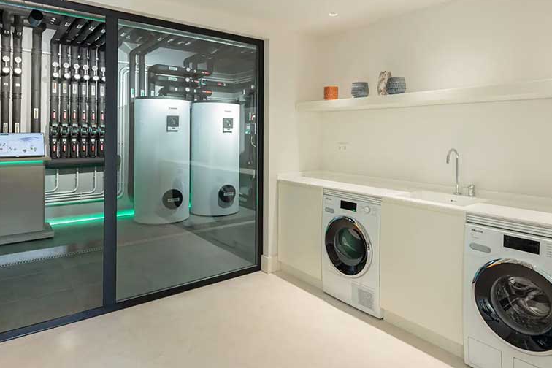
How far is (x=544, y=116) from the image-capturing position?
2.67 m

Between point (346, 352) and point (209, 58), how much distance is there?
270cm

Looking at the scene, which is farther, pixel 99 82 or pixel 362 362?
pixel 99 82

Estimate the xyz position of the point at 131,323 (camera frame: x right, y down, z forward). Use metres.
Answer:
(-1.08, 1.05, 2.97)

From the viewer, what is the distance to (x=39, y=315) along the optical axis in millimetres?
3075

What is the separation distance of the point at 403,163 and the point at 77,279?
329 centimetres

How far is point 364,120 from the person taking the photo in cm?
394

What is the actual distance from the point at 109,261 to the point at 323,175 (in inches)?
88.6

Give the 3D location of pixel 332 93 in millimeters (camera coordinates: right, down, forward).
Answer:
(554, -885, 3953)

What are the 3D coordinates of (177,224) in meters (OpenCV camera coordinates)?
(-0.88, 0.37, 3.58)

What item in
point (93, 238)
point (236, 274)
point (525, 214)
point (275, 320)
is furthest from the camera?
point (93, 238)

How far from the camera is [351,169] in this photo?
410 cm

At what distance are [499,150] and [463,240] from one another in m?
0.88

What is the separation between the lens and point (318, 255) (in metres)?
3.59

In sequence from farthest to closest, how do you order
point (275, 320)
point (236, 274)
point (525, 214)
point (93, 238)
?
point (93, 238), point (236, 274), point (275, 320), point (525, 214)

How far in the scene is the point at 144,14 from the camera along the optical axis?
3.18 m

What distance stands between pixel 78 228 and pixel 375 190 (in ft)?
14.6

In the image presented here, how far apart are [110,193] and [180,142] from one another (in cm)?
73

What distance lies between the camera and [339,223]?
11.0 ft

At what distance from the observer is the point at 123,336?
276 cm

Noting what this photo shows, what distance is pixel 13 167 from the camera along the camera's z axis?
4991mm

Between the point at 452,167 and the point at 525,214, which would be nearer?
the point at 525,214

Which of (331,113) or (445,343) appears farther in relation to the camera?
(331,113)
